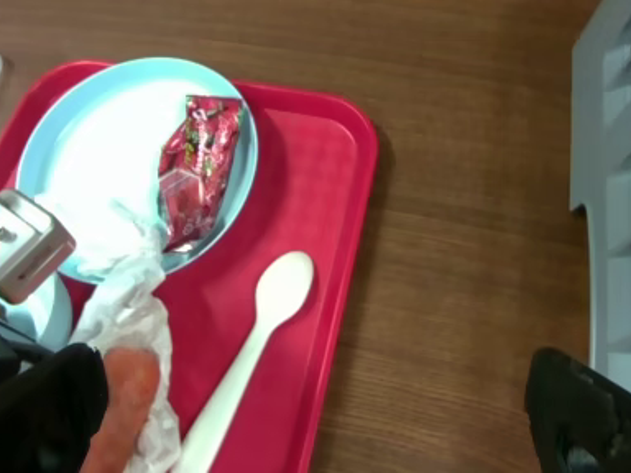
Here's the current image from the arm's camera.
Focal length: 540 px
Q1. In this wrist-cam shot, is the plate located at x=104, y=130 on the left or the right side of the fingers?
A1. Left.

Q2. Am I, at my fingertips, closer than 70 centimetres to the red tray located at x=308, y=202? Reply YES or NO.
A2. YES.

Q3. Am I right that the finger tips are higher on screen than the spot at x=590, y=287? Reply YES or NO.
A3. NO.

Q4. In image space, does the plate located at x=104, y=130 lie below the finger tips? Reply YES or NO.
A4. NO.

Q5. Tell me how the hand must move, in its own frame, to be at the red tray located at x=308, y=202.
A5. 0.4 centimetres left / 10.7 centimetres down / 27.1 centimetres forward.

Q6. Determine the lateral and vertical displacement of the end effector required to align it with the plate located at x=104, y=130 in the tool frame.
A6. 17.0 centimetres left / 7.4 centimetres down.

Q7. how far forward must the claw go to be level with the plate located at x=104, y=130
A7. 33.4 centimetres.

